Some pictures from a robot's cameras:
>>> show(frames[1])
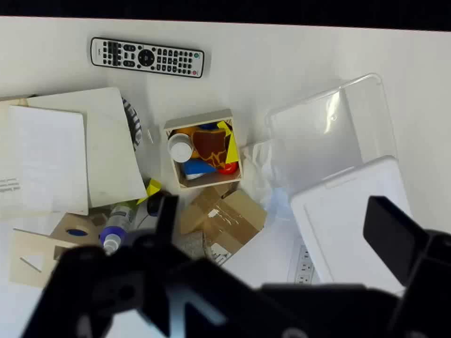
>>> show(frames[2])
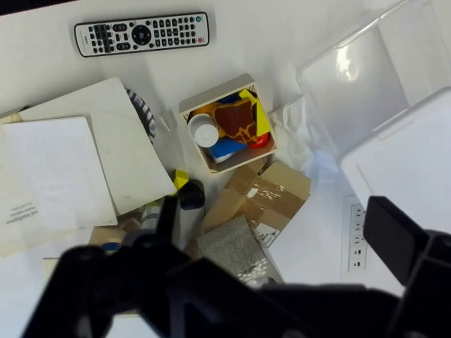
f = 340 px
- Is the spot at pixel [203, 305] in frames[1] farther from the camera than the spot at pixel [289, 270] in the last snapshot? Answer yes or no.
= no
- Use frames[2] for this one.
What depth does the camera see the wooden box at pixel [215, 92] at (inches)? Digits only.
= 23
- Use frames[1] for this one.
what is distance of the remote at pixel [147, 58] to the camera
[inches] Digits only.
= 25
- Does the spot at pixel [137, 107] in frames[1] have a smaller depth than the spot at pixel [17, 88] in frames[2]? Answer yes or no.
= no
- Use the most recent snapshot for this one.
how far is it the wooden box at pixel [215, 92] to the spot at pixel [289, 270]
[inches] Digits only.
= 18
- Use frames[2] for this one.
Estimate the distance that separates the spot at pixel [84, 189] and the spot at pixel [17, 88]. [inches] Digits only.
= 8
